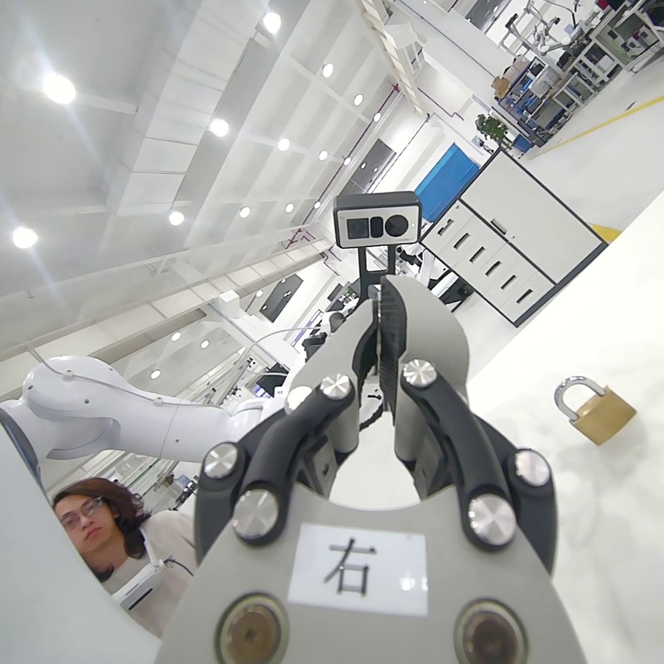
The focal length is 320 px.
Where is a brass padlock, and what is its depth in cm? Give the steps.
Pixel: (596, 411)
Endpoints: (561, 382), (619, 430)
Size in the image = sqrt((619 - 561)^2 + (430 - 382)^2) = 75 px
True size ≈ 6.3 cm
Depth = focal length * true size / size in the image = 320 * 6.3 / 75 = 26.9 cm
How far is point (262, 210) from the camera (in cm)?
552.5
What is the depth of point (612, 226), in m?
2.025
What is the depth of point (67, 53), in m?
2.020
